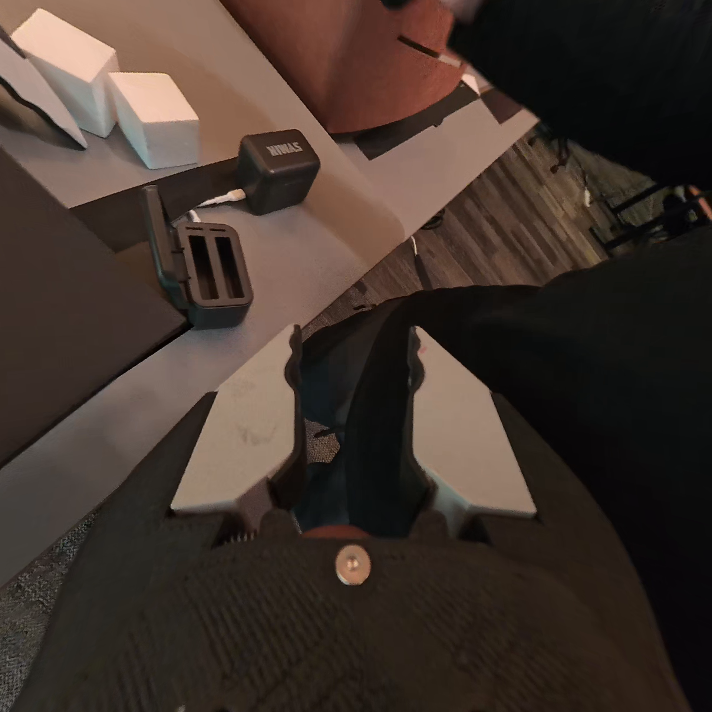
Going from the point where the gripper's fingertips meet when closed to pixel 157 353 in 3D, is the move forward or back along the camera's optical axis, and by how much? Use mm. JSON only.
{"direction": "forward", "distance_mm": 95}

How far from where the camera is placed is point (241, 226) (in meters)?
0.32

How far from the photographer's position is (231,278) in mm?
259

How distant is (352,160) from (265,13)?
0.20m

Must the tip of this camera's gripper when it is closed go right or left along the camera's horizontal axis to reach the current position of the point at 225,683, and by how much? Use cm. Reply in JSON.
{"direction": "left", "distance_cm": 1.7}

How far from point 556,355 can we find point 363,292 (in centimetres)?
129.5

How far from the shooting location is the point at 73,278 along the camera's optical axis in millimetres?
95

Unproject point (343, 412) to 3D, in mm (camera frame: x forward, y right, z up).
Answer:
(426, -17, -81)

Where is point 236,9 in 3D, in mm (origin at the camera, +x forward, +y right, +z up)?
(419, -168, 485)

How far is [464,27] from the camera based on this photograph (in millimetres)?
222

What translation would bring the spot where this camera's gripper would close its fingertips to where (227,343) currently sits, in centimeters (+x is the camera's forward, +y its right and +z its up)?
(12.4, -11.8, -0.4)

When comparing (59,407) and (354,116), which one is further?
(354,116)

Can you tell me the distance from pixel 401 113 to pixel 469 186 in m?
2.08

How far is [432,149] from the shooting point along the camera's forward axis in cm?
63.1

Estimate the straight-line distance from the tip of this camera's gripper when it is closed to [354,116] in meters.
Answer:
0.45

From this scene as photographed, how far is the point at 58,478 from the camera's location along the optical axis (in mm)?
199

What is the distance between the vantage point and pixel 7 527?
0.18m

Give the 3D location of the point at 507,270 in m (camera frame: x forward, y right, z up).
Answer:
(2.138, 1.087, 0.614)

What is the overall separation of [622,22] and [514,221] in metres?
2.62

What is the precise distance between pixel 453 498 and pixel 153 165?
14.60 inches

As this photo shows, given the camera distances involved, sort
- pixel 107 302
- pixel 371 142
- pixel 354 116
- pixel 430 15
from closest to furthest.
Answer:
pixel 107 302 < pixel 430 15 < pixel 354 116 < pixel 371 142

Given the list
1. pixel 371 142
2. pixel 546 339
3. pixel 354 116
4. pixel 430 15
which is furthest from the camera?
pixel 371 142

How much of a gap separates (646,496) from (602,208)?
4787mm

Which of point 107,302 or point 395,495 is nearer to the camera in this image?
point 107,302

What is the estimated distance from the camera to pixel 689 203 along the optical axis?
2617 millimetres

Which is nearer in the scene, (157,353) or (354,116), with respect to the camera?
(157,353)

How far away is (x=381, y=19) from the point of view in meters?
0.35
